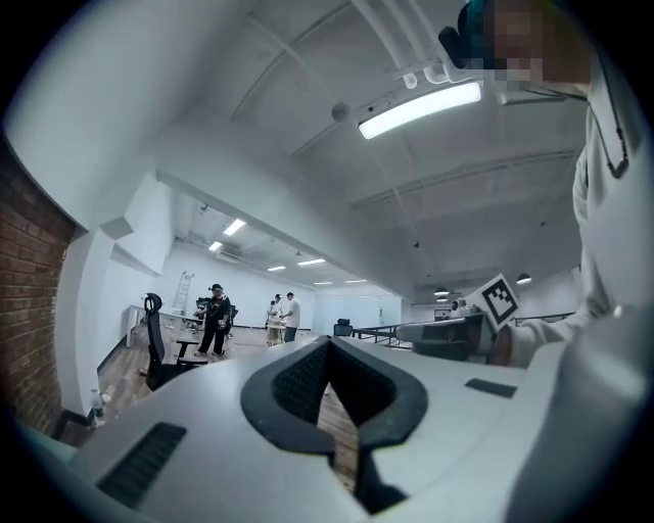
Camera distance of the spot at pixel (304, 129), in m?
1.65

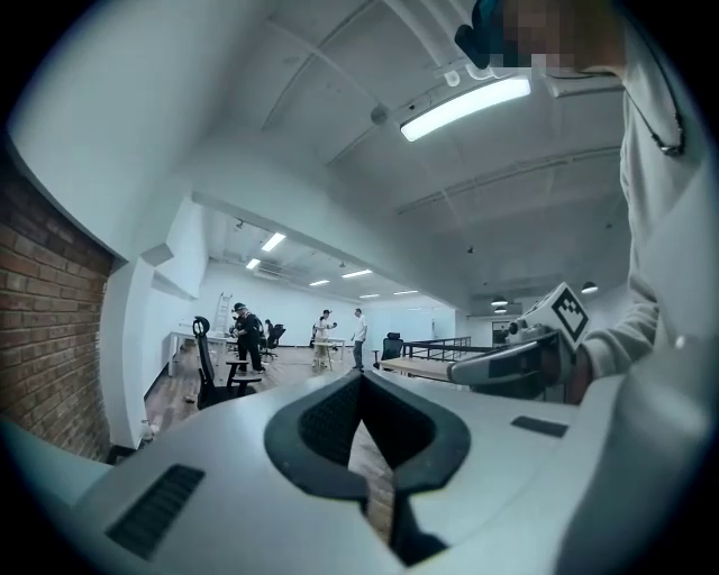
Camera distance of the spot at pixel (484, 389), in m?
0.15

